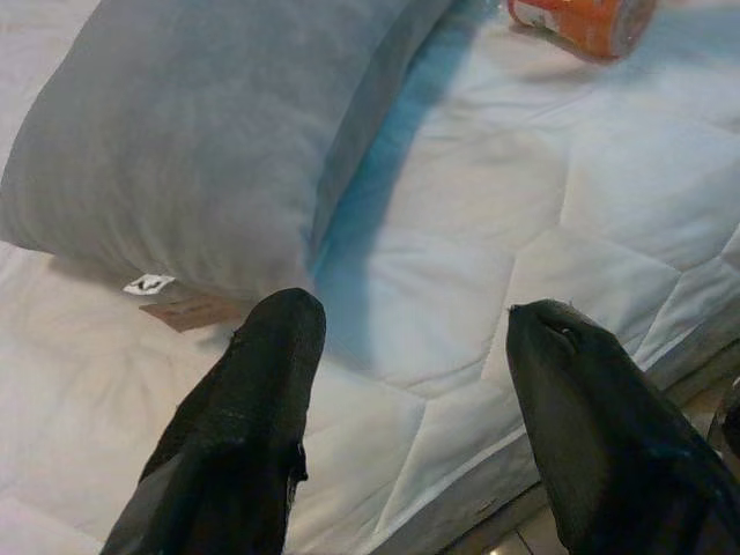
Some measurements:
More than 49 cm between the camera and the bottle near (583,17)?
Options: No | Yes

No

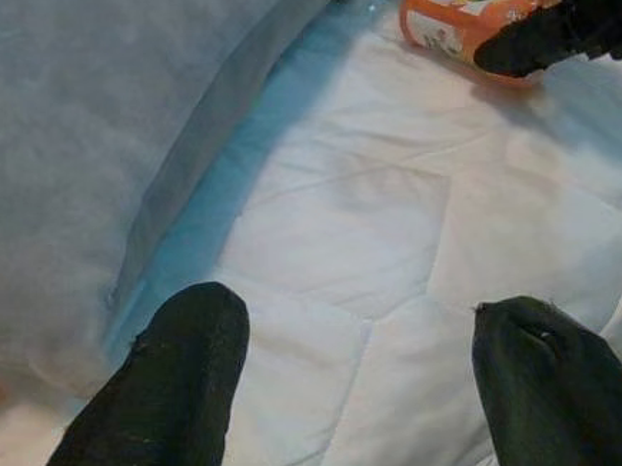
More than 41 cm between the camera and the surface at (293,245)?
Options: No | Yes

No

